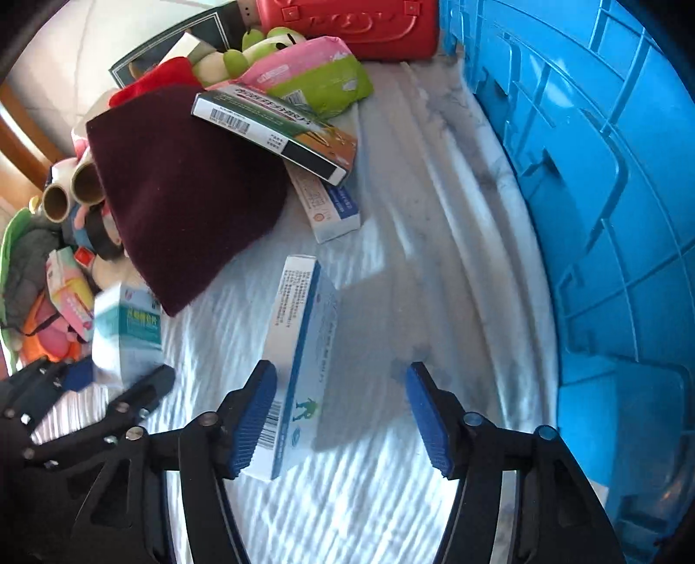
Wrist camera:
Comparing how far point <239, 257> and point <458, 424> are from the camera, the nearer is point <458, 424>.
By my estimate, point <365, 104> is 274 mm from the camera.
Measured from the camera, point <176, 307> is 183 mm away.
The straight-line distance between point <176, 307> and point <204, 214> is 78 mm.
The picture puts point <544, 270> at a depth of 181 mm.
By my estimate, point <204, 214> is 186 mm from the camera.
